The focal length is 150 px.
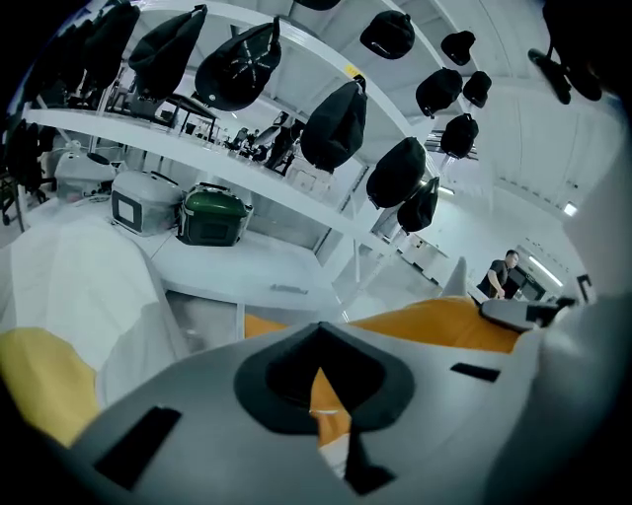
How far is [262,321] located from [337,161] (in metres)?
0.612

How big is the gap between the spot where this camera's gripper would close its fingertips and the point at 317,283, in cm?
78.3

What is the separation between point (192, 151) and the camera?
9.84 inches

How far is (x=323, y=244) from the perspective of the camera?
124.2 centimetres

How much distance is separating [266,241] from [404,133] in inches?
37.13

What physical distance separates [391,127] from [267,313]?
0.869 meters

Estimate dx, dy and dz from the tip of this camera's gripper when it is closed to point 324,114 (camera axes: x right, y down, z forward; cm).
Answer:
(0.8, -34.4, 13.9)

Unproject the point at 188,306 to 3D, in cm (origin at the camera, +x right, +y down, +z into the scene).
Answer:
(-55.7, 23.9, 50.4)

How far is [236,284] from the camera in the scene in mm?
560

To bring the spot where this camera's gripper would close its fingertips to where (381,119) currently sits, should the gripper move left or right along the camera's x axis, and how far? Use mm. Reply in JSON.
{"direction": "right", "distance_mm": 205}

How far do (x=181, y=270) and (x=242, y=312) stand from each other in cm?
33.1

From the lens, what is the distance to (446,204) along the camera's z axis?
318.8cm

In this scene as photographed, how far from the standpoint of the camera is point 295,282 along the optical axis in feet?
2.560

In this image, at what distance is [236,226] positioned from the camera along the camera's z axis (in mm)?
686

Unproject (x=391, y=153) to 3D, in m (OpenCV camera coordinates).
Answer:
(0.237, -0.312, 0.393)

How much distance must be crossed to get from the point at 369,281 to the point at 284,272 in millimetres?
463

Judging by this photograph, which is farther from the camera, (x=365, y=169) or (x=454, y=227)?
(x=454, y=227)

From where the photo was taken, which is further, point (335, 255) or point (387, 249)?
point (335, 255)

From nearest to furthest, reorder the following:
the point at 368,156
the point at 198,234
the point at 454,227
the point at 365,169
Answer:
the point at 198,234, the point at 368,156, the point at 365,169, the point at 454,227

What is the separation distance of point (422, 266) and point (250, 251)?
13.680ft

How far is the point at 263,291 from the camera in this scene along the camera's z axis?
1.992 feet

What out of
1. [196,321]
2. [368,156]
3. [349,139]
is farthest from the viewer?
[368,156]

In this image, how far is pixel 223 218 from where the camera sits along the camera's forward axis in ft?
2.018

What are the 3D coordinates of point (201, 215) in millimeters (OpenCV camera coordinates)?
(-492, -155, 537)

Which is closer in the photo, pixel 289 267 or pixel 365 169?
pixel 289 267

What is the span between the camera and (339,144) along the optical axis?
0.293 m

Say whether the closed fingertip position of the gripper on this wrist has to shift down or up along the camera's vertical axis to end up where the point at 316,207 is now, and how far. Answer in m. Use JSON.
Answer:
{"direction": "up", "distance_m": 0.187}
